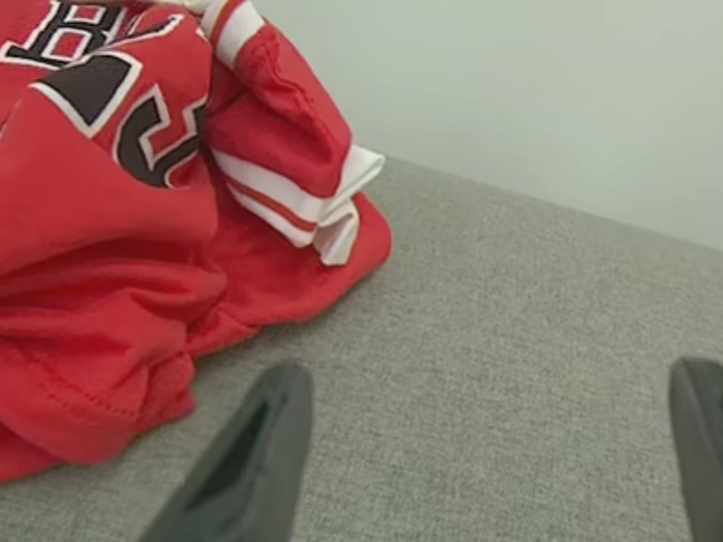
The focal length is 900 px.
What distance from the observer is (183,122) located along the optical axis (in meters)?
0.27

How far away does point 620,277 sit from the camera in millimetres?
382

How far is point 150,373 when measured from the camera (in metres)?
0.23

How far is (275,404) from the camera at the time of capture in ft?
0.33

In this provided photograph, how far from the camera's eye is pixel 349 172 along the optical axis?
297 mm

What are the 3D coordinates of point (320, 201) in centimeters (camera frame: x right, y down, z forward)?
(-1.3, -2.1, 28.3)

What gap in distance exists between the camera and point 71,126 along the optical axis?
9.04 inches

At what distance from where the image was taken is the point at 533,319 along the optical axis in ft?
1.08

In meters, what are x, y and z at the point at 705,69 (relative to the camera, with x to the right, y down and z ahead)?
(0.224, -0.133, 0.566)

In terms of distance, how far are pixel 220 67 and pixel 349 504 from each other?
0.14 meters

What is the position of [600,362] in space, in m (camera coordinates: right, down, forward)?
(0.086, 0.033, 0.312)

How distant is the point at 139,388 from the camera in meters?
0.22

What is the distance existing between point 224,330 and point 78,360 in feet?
0.17

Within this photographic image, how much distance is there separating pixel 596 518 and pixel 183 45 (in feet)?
0.59

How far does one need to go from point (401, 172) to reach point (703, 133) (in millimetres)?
254

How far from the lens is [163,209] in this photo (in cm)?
23.8
